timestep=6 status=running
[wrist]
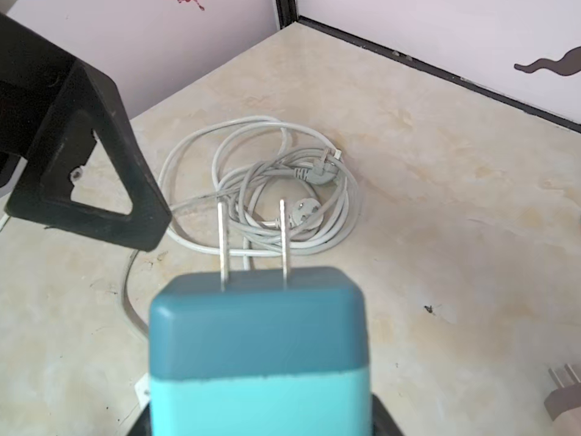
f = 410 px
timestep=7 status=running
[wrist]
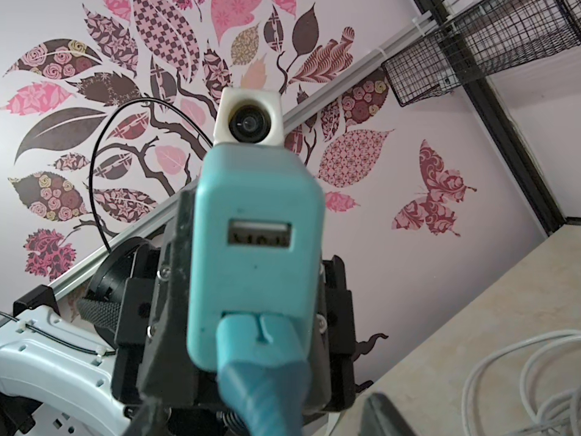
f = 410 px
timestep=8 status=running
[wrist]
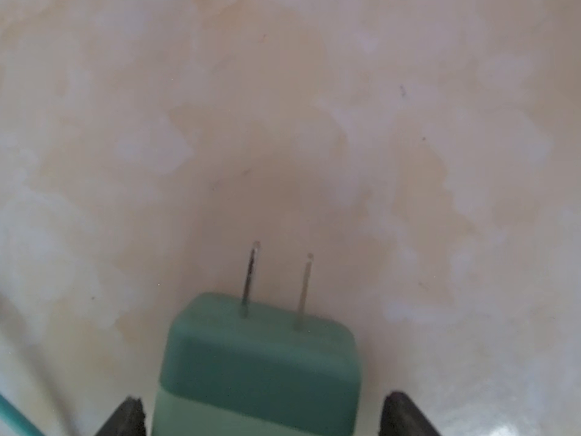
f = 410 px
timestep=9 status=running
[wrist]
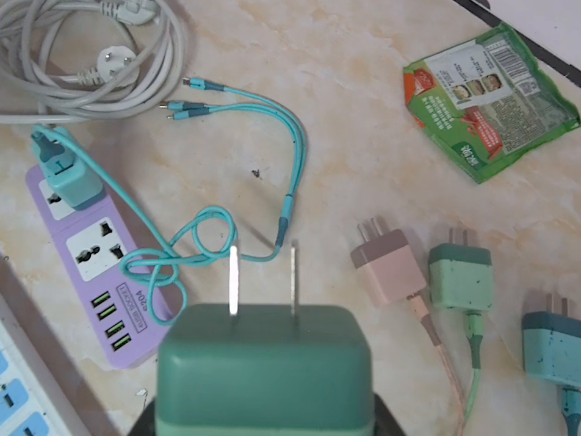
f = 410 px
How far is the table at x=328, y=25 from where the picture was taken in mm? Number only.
413
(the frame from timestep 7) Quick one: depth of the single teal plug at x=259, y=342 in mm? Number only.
77
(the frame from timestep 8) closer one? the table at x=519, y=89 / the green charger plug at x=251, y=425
green charger plug
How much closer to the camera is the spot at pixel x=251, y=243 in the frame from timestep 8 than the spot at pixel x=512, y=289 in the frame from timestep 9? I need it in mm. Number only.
249
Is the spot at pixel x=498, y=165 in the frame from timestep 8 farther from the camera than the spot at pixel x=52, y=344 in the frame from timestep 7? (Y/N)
N
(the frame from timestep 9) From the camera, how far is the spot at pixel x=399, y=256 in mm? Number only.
324
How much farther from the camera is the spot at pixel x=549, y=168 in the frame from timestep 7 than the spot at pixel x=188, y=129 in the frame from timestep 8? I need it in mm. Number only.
706
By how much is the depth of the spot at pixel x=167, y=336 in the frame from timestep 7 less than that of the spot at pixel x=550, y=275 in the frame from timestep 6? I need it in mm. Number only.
275
